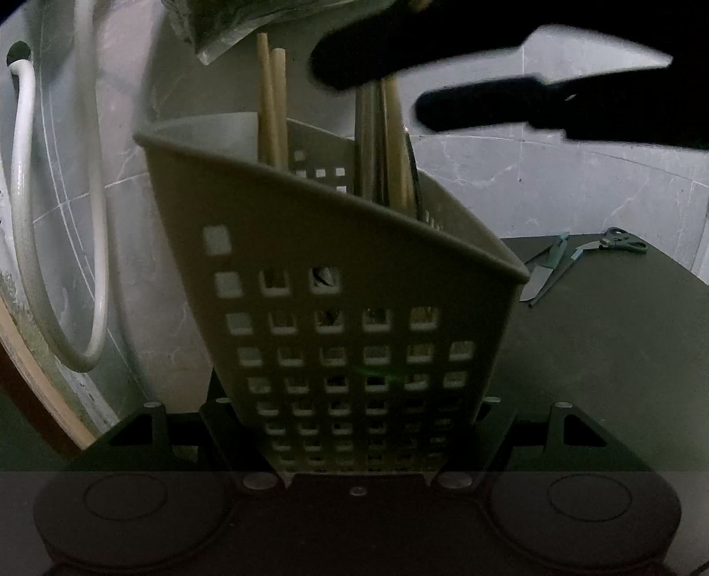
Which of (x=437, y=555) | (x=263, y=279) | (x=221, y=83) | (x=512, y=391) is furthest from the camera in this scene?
(x=221, y=83)

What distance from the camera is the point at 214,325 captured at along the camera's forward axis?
6.8 centimetres

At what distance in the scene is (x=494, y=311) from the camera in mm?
63

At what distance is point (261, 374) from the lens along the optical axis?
0.075 metres

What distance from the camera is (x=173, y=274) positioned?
0.375 m

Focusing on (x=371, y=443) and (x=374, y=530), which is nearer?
(x=374, y=530)

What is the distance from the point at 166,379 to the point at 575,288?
0.588 metres

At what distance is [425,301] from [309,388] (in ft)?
0.116

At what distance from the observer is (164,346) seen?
429mm

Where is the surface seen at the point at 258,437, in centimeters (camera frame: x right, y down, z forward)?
(-3.0, 4.0, 8.9)

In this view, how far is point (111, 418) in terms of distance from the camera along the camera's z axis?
1.203 ft

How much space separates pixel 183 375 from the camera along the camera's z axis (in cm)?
46.0

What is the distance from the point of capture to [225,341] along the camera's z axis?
0.070 metres

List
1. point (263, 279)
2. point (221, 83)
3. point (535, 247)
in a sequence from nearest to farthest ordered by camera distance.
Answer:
point (263, 279) < point (221, 83) < point (535, 247)

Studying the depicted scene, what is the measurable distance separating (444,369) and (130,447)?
0.260 feet

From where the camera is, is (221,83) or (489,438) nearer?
(489,438)

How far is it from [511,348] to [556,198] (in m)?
0.303

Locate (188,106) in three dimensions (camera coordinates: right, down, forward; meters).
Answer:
(-0.183, -0.210, 0.275)

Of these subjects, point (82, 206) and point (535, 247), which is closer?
point (82, 206)

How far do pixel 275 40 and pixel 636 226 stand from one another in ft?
2.207

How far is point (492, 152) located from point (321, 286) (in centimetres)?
39.4

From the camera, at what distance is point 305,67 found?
280 mm

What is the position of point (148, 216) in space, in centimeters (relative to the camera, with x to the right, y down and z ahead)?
(-25.2, -10.3, 32.9)
